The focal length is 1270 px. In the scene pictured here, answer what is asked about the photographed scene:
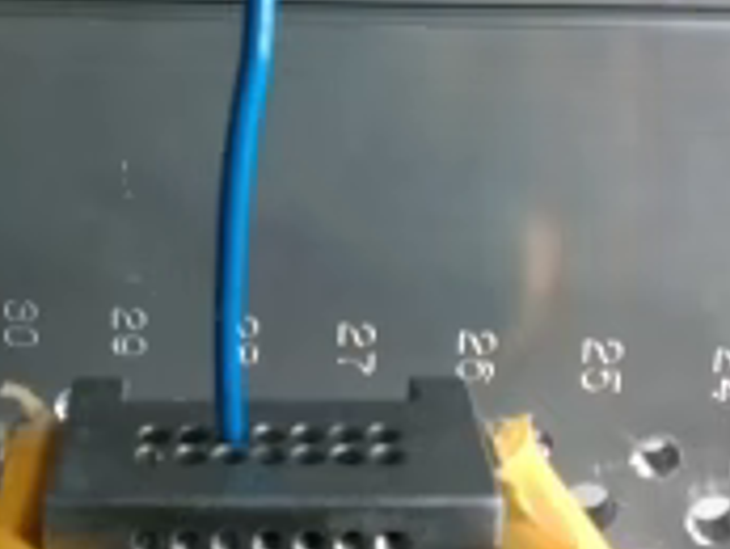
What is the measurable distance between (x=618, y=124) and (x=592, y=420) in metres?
0.049

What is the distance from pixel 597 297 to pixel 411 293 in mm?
30

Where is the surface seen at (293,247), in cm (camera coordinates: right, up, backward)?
(-1.2, 0.5, -21.2)

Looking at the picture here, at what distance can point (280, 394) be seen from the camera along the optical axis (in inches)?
8.60

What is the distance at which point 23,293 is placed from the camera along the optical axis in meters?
0.219

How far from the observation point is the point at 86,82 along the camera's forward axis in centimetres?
20.9

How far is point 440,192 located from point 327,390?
0.129 ft

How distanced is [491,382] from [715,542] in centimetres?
4.5

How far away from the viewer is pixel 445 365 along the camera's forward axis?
214 millimetres

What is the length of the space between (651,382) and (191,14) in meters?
0.095

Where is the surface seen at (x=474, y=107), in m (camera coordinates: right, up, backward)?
(0.017, 0.026, -0.204)

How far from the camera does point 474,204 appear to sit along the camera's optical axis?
20.7 cm

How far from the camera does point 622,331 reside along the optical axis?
0.210 metres

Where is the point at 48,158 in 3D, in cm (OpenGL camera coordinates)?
(-5.4, 2.0, -21.3)

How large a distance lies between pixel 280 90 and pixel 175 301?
0.133ft

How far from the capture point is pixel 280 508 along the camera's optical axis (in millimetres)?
110

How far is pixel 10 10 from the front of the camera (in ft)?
0.682

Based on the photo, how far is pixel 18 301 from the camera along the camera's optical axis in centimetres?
22.0
